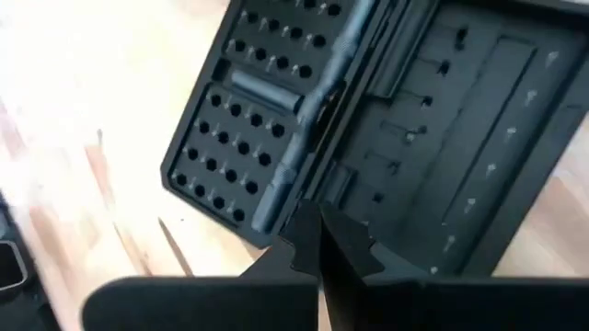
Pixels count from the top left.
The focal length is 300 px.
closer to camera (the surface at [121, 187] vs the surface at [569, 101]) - the surface at [569, 101]
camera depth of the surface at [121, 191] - 23 cm
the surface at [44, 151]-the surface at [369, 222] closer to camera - the surface at [369, 222]
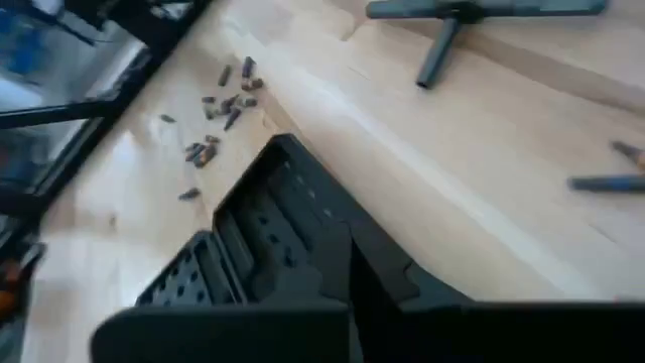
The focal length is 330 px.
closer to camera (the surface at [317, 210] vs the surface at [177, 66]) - the surface at [317, 210]
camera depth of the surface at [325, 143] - 23 cm
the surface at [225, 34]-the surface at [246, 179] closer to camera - the surface at [246, 179]
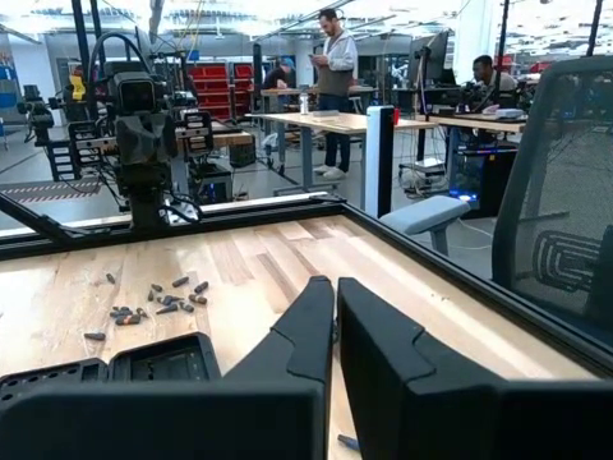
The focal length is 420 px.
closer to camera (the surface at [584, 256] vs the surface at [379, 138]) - the surface at [584, 256]
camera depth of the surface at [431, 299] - 48 cm
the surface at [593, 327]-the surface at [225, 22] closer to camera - the surface at [593, 327]
